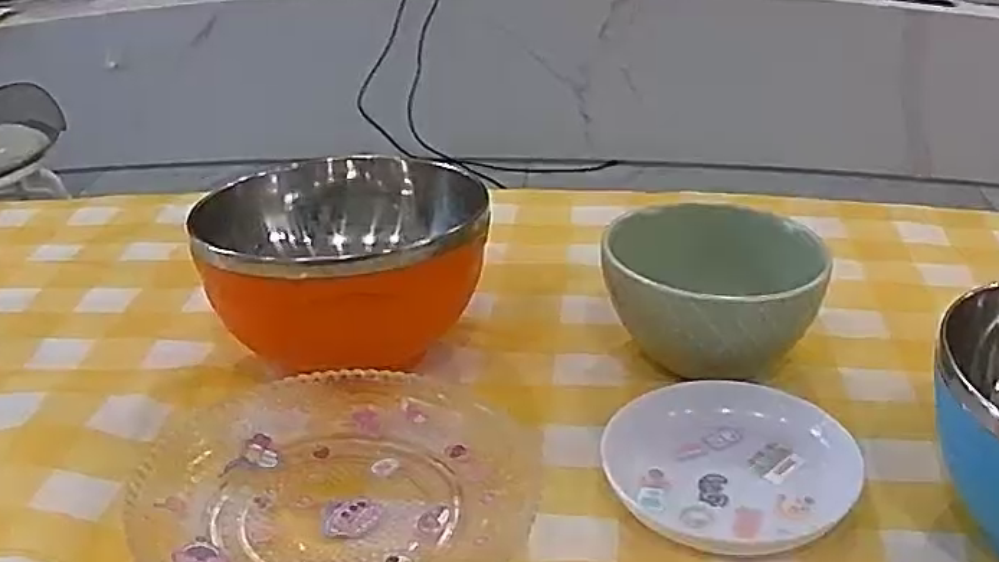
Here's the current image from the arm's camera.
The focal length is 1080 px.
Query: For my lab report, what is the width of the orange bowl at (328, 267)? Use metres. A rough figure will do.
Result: 0.11
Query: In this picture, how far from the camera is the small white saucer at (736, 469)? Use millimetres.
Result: 379
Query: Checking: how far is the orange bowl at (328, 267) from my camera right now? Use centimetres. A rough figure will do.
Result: 39
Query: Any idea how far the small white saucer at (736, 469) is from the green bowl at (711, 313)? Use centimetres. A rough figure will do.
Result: 6
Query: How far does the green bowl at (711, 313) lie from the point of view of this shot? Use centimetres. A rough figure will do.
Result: 39
